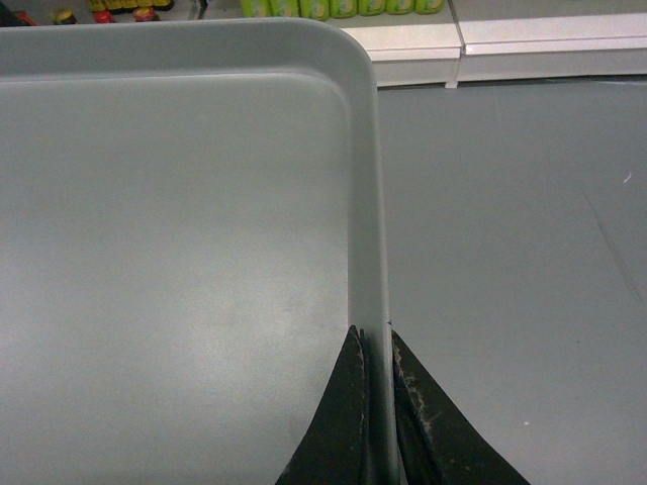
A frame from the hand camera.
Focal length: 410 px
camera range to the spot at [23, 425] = 98 mm
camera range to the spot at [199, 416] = 99 mm
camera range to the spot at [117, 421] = 97 mm
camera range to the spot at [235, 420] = 99 mm
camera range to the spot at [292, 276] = 110 mm
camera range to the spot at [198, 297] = 111 mm
